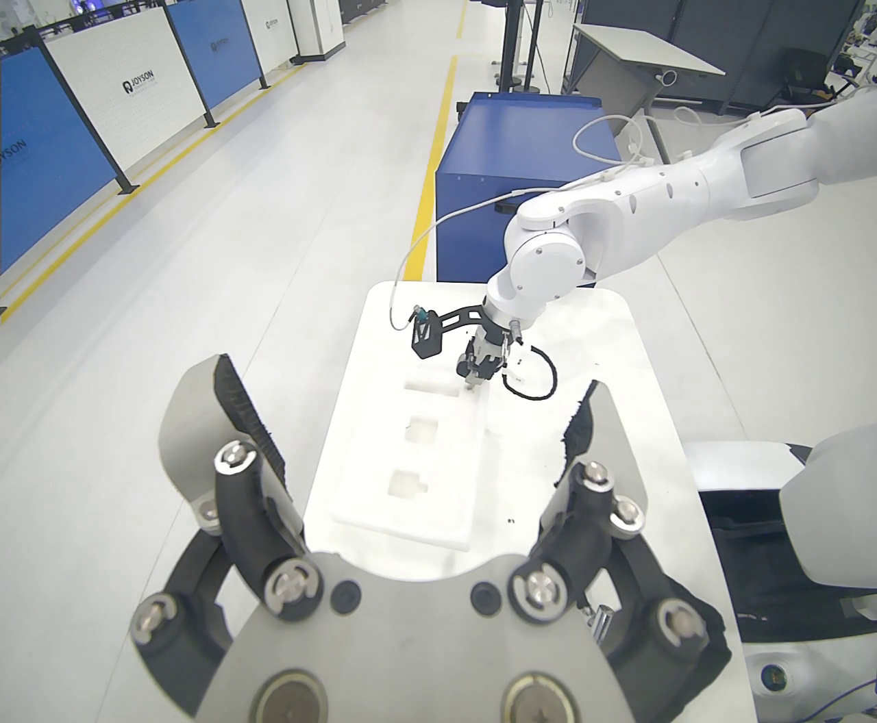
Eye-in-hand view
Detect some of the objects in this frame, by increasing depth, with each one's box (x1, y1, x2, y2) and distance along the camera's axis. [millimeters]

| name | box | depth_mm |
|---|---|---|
| white foam tray | [330, 355, 491, 551] | 499 |
| blue metal cabinet | [436, 92, 619, 283] | 783 |
| grey folding table | [565, 23, 725, 164] | 1952 |
| white partition panel | [47, 9, 204, 169] | 2394 |
| blue partition panel | [169, 0, 261, 108] | 3145 |
| white partition panel | [243, 0, 298, 73] | 3950 |

